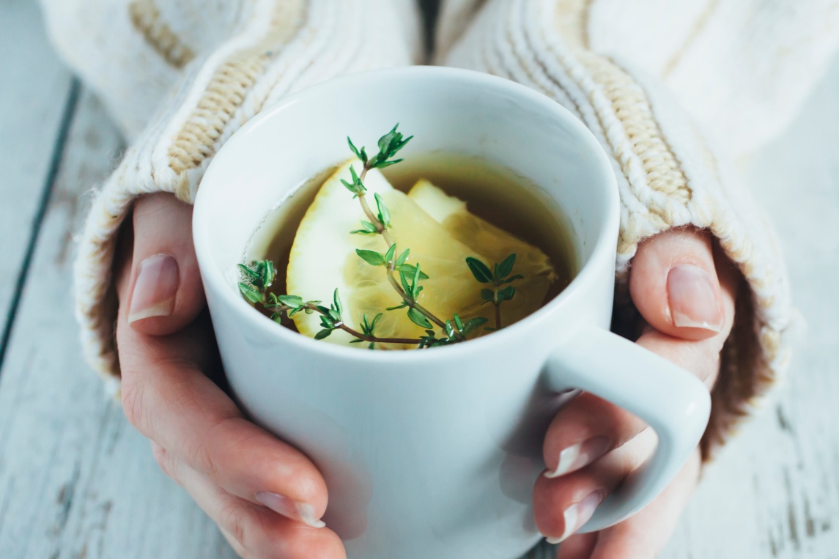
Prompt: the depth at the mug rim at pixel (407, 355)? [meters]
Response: 0.236 m

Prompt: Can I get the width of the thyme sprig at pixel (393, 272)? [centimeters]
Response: 4.6 cm

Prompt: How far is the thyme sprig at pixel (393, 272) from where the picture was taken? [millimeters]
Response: 276 mm

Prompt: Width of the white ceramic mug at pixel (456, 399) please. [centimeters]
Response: 8.0 cm

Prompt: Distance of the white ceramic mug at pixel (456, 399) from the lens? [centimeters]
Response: 24.7 cm

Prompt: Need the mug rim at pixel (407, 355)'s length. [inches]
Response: 3.2 in

